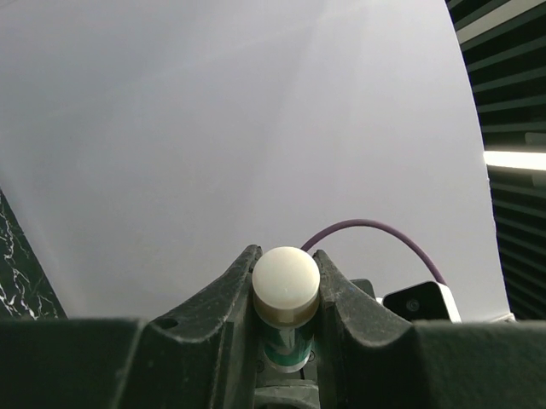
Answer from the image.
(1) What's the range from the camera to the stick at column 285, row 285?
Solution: The depth is 108 mm.
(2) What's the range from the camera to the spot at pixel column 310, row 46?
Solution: The depth is 718 mm.
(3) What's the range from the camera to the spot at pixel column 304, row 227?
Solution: The depth is 784 mm.
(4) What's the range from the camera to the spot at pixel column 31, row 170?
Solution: The depth is 781 mm.
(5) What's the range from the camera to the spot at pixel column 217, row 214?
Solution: The depth is 790 mm.
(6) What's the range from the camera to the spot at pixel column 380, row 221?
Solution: The depth is 779 mm.
